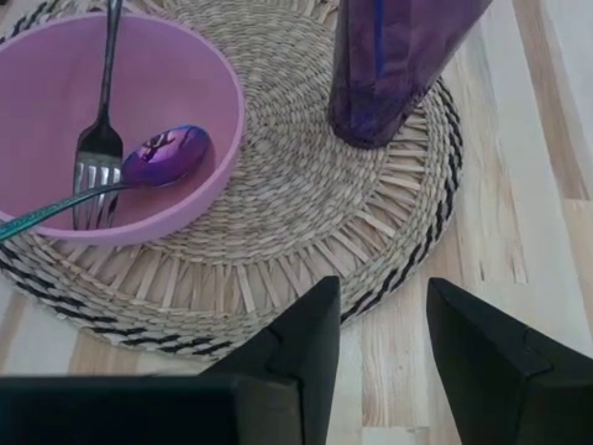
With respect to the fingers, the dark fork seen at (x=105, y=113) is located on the left.
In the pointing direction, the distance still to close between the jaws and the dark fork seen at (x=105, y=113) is 16.5 centimetres.
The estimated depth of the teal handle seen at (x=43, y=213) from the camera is 19.5 centimetres.
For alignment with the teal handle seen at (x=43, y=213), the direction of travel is left.
